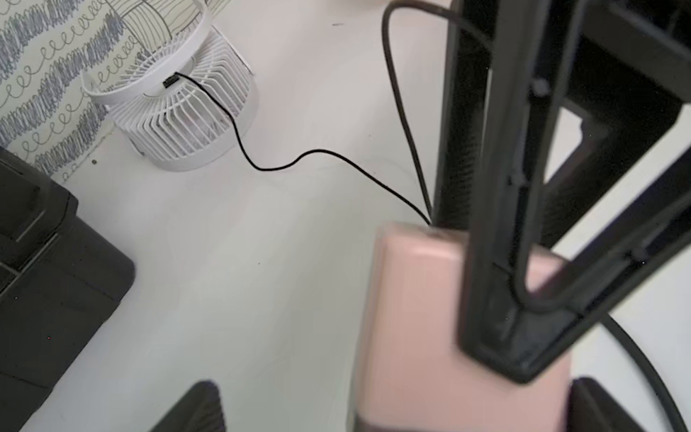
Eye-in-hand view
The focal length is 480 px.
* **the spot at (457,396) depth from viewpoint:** 8.8cm
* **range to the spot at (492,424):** 8.8cm
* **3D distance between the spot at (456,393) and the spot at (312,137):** 37.0cm
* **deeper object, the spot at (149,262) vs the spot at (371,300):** the spot at (149,262)
